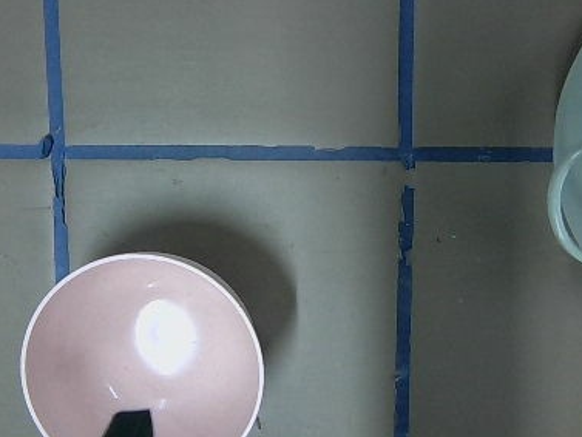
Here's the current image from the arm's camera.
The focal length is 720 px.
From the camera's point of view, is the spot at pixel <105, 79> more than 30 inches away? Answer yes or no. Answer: No.
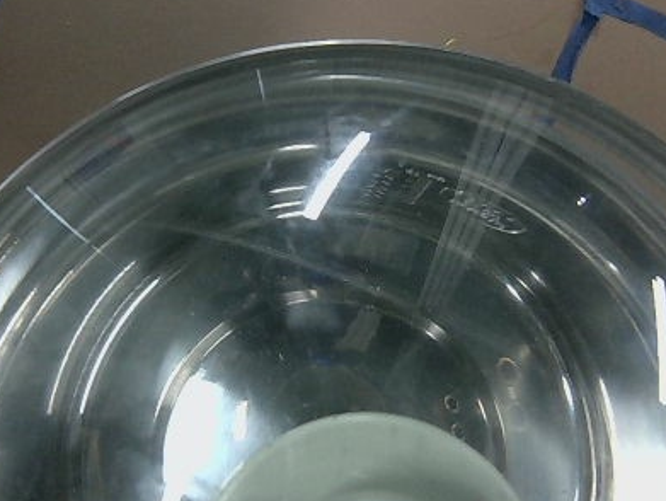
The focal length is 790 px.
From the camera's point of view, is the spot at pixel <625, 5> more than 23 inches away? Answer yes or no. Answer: No.
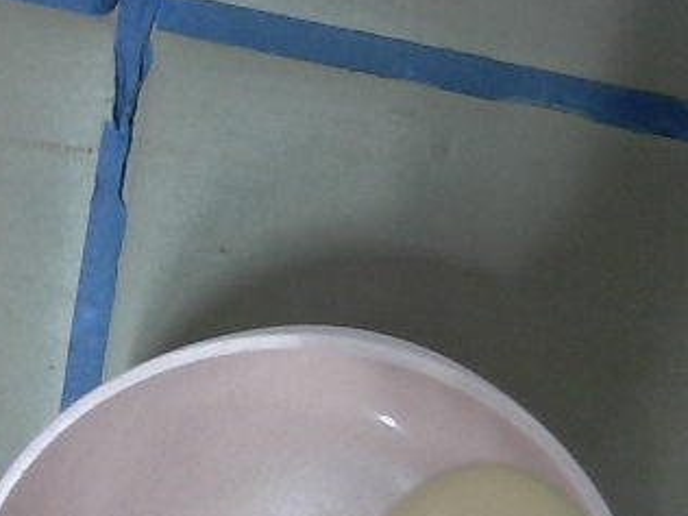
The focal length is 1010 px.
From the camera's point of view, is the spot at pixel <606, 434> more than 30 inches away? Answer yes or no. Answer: No.
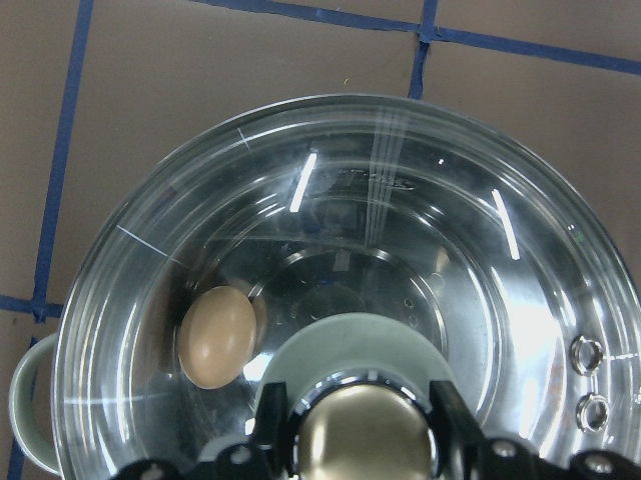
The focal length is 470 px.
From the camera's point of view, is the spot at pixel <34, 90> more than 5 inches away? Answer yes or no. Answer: Yes.
